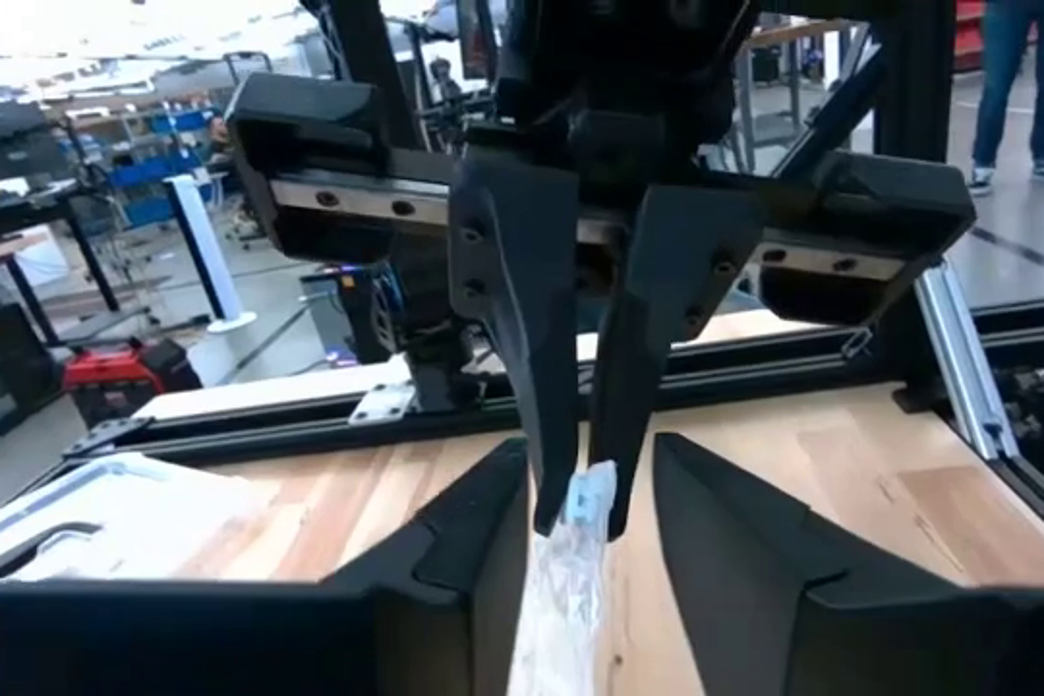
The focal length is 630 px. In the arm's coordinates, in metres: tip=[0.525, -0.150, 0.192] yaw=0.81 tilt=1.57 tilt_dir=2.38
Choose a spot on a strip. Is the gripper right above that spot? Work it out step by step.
Strip: pixel (561, 579)
Spot straight below the gripper: below the picture
Gap right in the picture ≈ -0.010 m
Gap up in the picture ≈ 0.008 m
Picture right, in the arm's axes = (cos(yaw), sin(yaw)) = (cos(0.81), sin(0.81)) = (0.689, 0.724)
Picture up, in the arm's axes = (-sin(yaw), cos(yaw)) = (-0.724, 0.689)
Move = gap right * picture right + gap up * picture up = -0.010 * (0.689, 0.724) + 0.008 * (-0.724, 0.689) = (-0.013, -0.002) m
Goal = tip + move = (0.525, -0.150) + (-0.013, -0.002) = (0.512, -0.152) m
Distance to move = sqrt((-0.013)^2 + (-0.002)^2) = 0.013 m
Lined up (within 0.02 m)? 0.013 < 0.02, so yes
